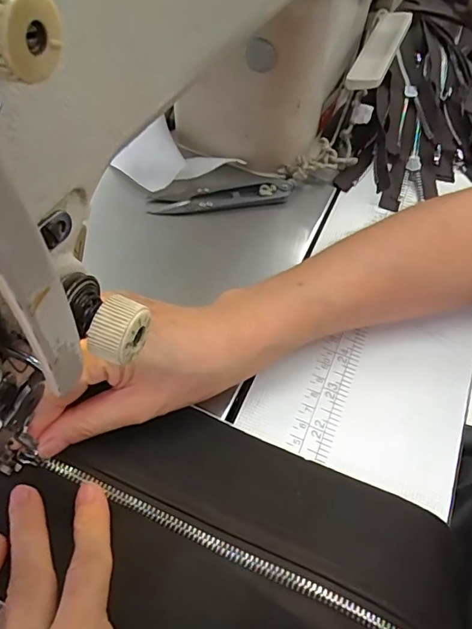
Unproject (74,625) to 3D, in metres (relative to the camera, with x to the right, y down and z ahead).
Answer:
(-0.056, 0.108, 0.165)

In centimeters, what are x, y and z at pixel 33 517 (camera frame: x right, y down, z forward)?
(-9.2, 9.2, 21.6)

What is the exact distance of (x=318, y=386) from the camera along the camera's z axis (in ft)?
0.90

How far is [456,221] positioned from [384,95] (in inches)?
7.58

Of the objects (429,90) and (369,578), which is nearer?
(369,578)

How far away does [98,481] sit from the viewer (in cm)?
23.5

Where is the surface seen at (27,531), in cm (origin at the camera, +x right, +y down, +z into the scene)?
(-9.2, 9.6, 20.9)

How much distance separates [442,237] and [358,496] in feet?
0.50

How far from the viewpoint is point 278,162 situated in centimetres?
36.2

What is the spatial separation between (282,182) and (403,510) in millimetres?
233

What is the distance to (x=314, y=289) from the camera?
0.25 metres

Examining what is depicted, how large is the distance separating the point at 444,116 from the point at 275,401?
0.29 metres

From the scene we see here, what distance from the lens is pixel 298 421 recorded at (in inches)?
10.34

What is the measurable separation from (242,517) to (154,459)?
54mm

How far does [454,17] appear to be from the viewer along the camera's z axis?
464 mm

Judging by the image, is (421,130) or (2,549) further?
(421,130)

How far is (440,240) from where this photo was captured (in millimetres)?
273

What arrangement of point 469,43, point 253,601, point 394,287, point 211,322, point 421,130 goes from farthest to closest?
1. point 469,43
2. point 421,130
3. point 394,287
4. point 211,322
5. point 253,601

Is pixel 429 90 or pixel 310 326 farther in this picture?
pixel 429 90

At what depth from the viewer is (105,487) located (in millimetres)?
234

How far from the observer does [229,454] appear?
249 mm

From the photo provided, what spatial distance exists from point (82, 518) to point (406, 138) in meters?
0.36

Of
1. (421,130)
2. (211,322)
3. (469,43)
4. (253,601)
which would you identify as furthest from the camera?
(469,43)
